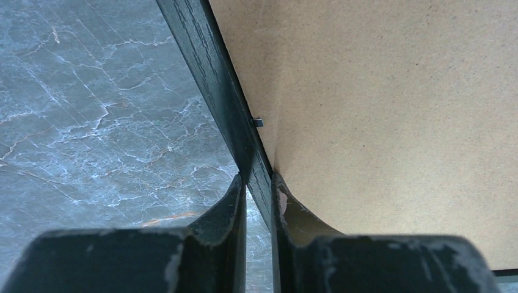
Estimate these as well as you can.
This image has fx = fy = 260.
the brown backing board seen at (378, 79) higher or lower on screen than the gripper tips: Higher.
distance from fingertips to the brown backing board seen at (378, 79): 7.9 cm.
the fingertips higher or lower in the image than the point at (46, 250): Higher.
